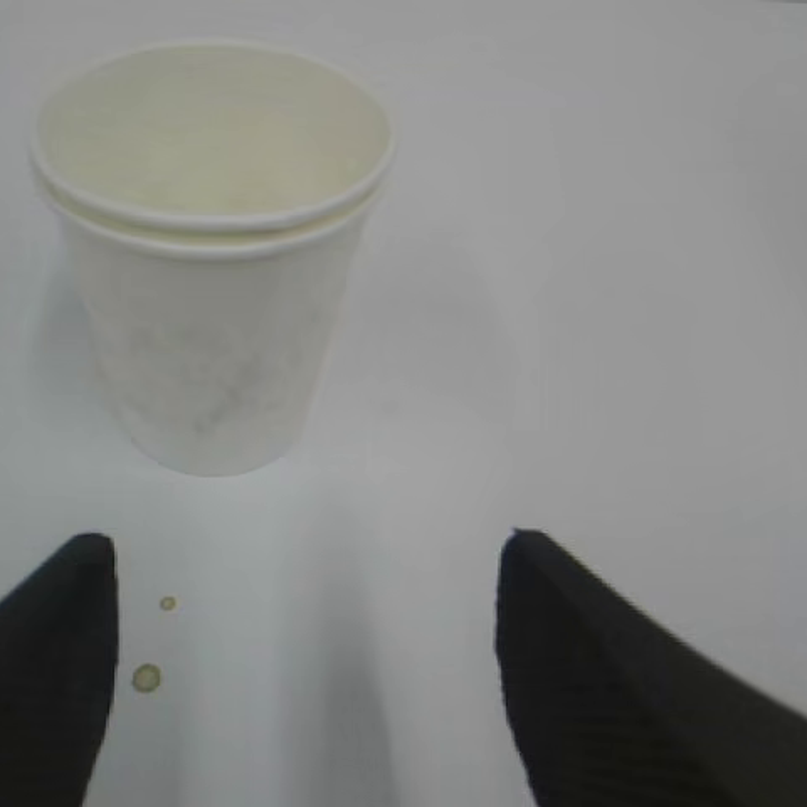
Teleop here, how wide is the cup near (x=209, y=172) so I can set the jaws (inches)? No need to be exact. Don't use digits.
Three inches.
